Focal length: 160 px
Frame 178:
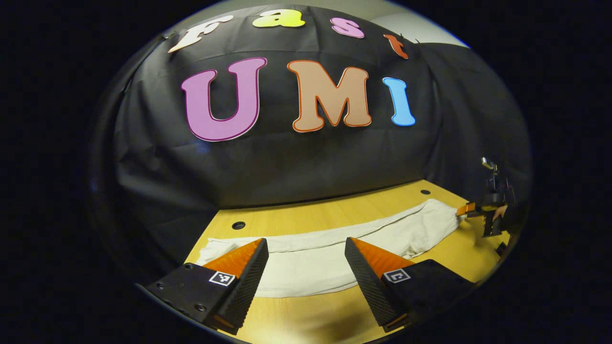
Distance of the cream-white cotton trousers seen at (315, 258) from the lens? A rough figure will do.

The camera depth at the cream-white cotton trousers seen at (315, 258) is 312 mm.

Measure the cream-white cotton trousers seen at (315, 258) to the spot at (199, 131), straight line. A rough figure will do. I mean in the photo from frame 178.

The vector from the cream-white cotton trousers seen at (315, 258) to the spot at (199, 131) has a length of 549 mm.

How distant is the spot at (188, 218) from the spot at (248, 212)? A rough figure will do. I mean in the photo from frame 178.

The spot at (248, 212) and the spot at (188, 218) are 293 mm apart.

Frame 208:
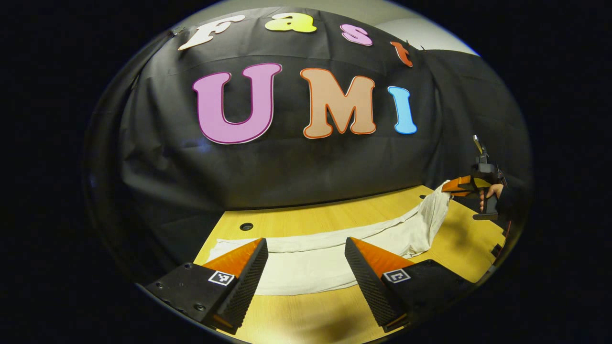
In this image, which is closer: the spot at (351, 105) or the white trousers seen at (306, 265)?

Looking at the spot at (351, 105) and the white trousers seen at (306, 265), the camera sits closer to the white trousers seen at (306, 265).

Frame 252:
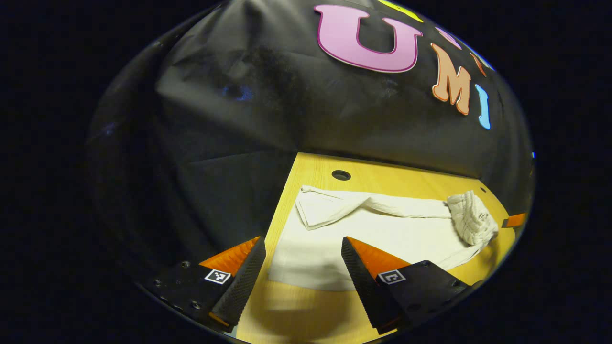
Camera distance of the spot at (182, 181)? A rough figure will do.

Seen from the camera, the spot at (182, 181) lies at a depth of 413 mm.

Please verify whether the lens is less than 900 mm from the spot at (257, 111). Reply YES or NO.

YES

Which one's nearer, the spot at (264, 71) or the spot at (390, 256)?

Between the spot at (264, 71) and the spot at (390, 256), the one more in the foreground is the spot at (390, 256).

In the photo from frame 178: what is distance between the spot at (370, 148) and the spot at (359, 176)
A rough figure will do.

Between the spot at (370, 148) and the spot at (359, 176), the distance is 137 mm.

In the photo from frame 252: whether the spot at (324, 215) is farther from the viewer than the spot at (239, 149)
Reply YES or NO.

NO

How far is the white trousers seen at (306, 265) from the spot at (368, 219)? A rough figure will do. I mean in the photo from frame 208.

Going straight from the white trousers seen at (306, 265) to the spot at (368, 219) covers 307 mm.

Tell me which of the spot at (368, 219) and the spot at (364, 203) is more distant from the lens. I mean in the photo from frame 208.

Of the spot at (368, 219) and the spot at (364, 203), the one sitting further away is the spot at (364, 203).

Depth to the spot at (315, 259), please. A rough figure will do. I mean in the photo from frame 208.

The distance from the camera to the spot at (315, 259) is 330 mm.

